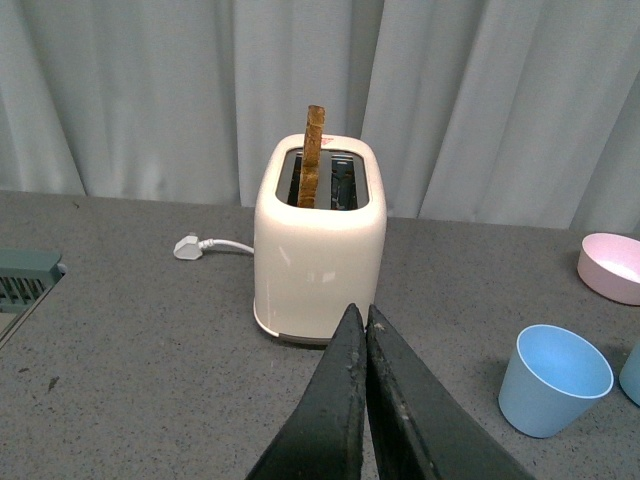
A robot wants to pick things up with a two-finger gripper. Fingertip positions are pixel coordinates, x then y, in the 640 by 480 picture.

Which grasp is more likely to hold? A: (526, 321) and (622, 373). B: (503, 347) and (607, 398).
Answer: B

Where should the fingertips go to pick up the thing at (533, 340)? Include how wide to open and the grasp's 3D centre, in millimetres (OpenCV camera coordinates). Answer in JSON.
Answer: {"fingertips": [[503, 348], [606, 411]], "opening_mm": 90, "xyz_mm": [208, 119, 356]}

